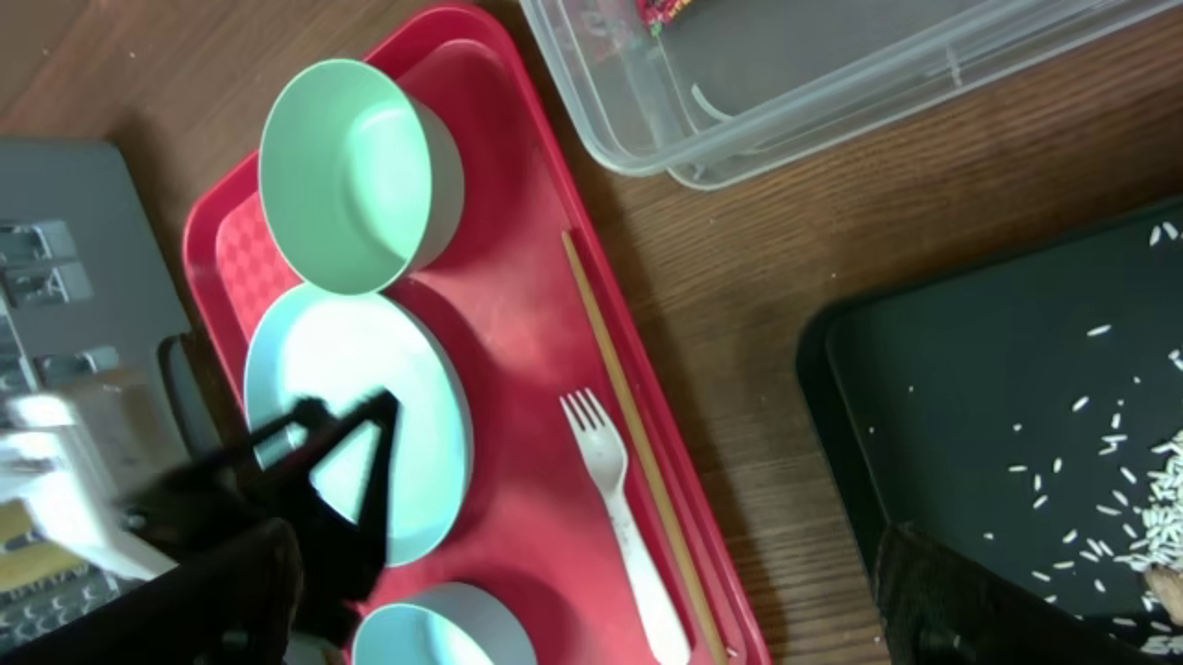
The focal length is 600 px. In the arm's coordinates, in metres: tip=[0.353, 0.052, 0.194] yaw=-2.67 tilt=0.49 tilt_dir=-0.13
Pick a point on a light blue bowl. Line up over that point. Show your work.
Light blue bowl: pixel (339, 348)
Where the gripper would land: (764, 343)
Offset right in the image ≈ -0.261 m
Offset up in the image ≈ -0.024 m
Image right, in the arm's axes = (cos(yaw), sin(yaw)) = (cos(-2.67), sin(-2.67)) = (-0.891, -0.454)
Image up, in the arm's axes = (-sin(yaw), cos(yaw)) = (0.454, -0.891)
Move = offset right × image right + offset up × image up = -0.261 × (-0.891, -0.454) + (-0.024) × (0.454, -0.891) = (0.222, 0.140) m
Target = tip + move = (0.353, 0.052) + (0.222, 0.140) = (0.575, 0.192) m
Distance to move = √(0.222² + 0.140²) = 0.262 m
Lined up already (within 0.02 m)? 0.262 ≥ 0.02, so no
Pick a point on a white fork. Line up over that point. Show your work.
White fork: pixel (601, 446)
Where the gripper would land: (764, 343)
Offset right in the image ≈ -0.077 m
Offset up in the image ≈ -0.059 m
Image right, in the arm's axes = (cos(yaw), sin(yaw)) = (cos(-2.67), sin(-2.67)) = (-0.891, -0.454)
Image up, in the arm's axes = (-sin(yaw), cos(yaw)) = (0.454, -0.891)
Move = offset right × image right + offset up × image up = -0.077 × (-0.891, -0.454) + (-0.059) × (0.454, -0.891) = (0.042, 0.088) m
Target = tip + move = (0.353, 0.052) + (0.042, 0.088) = (0.395, 0.140) m
Distance to move = √(0.042² + 0.088²) = 0.098 m
Lined up already (within 0.02 m)? 0.098 ≥ 0.02, so no
